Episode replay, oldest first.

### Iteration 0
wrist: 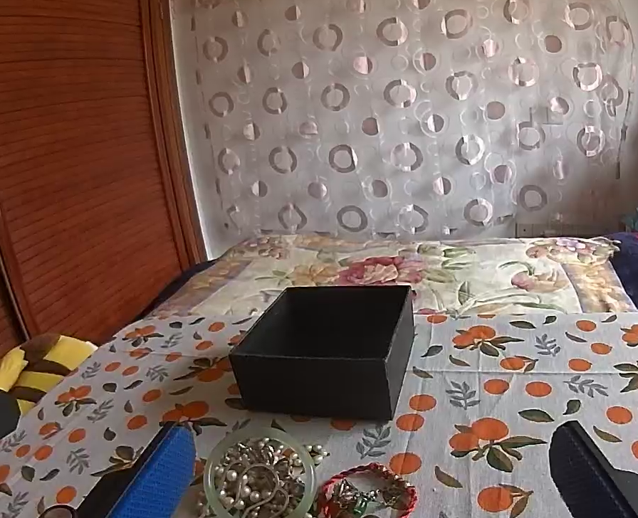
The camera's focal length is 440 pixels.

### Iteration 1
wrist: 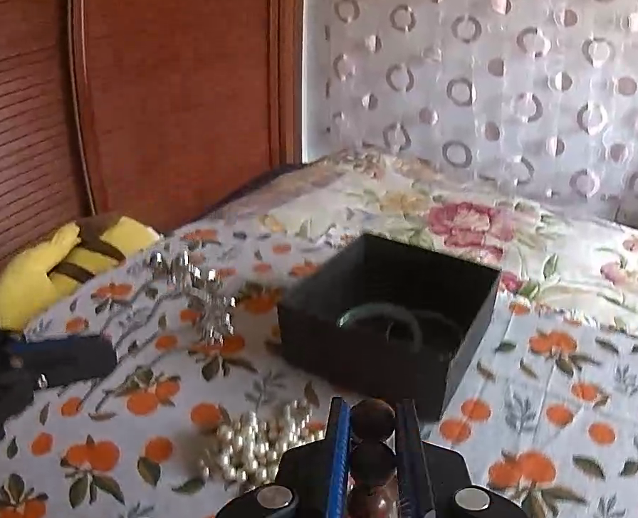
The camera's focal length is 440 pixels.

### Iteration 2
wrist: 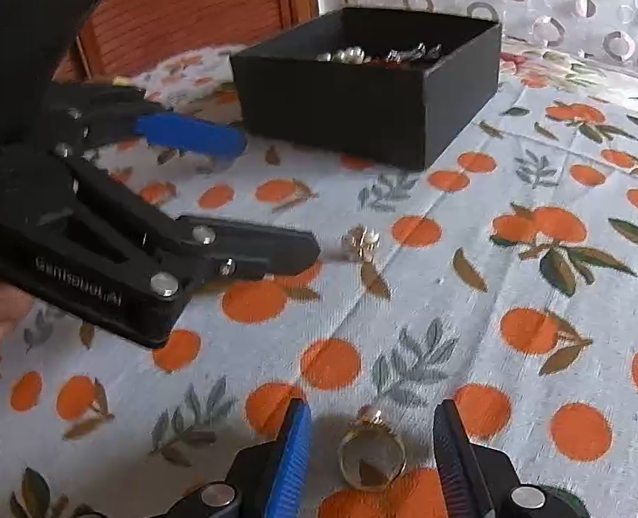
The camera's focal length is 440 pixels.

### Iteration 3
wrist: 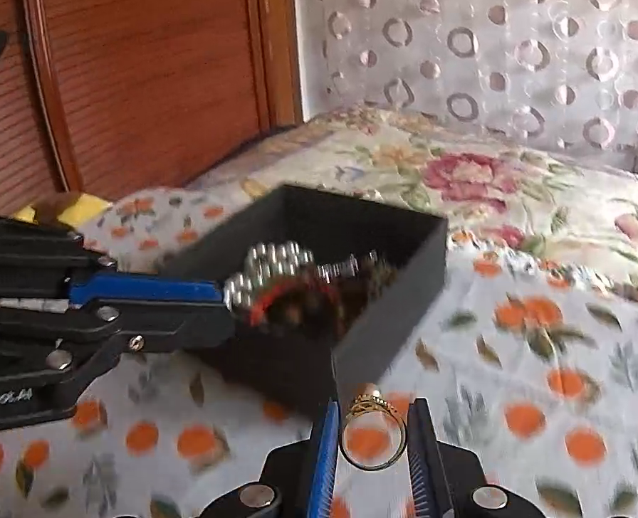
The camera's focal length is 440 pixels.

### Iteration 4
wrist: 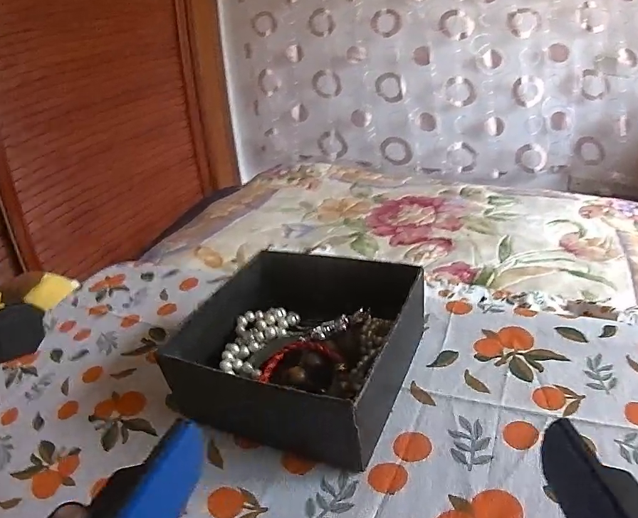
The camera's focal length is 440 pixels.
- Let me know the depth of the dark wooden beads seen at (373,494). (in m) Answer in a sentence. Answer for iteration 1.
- The distance between the lens and the dark wooden beads seen at (373,494) is 0.099 m.
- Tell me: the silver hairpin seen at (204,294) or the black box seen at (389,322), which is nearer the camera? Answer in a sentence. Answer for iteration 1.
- When the silver hairpin seen at (204,294) and the black box seen at (389,322) are compared by distance to the camera, the closer is the black box.
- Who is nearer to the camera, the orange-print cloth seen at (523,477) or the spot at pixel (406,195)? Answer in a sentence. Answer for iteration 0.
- Looking at the orange-print cloth seen at (523,477) and the spot at pixel (406,195), what sits nearer the lens is the orange-print cloth seen at (523,477).
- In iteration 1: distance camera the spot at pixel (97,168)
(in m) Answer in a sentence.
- The spot at pixel (97,168) appears at a camera distance of 0.913 m.
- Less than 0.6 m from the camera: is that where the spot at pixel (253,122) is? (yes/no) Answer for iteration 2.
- yes
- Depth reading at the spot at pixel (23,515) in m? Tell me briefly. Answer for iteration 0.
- The spot at pixel (23,515) sits 0.248 m from the camera.
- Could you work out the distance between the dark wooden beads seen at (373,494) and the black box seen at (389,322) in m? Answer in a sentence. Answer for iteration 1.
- The vector from the dark wooden beads seen at (373,494) to the black box seen at (389,322) has a length of 0.248 m.
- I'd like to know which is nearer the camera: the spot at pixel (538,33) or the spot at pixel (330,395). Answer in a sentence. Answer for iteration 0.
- Between the spot at pixel (538,33) and the spot at pixel (330,395), the lens is nearest to the spot at pixel (330,395).
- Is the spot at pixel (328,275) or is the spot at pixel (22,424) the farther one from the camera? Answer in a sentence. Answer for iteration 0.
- Ranking the spot at pixel (328,275) and the spot at pixel (22,424) by depth, the farther comes out as the spot at pixel (328,275).
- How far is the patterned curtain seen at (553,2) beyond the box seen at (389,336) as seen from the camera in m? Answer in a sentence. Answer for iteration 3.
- Compared with the box seen at (389,336), the patterned curtain seen at (553,2) is farther from the lens by 1.229 m.
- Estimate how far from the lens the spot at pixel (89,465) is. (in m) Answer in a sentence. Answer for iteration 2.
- The spot at pixel (89,465) lies at roughly 0.131 m from the camera.
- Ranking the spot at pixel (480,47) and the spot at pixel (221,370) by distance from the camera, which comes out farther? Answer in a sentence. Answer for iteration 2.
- For the spot at pixel (480,47) versus the spot at pixel (221,370), the deeper object is the spot at pixel (480,47).
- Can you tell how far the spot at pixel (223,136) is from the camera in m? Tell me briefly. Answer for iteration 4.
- The spot at pixel (223,136) sits 2.306 m from the camera.
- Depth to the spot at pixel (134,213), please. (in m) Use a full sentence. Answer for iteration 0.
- The distance between the camera and the spot at pixel (134,213) comes out to 1.292 m.
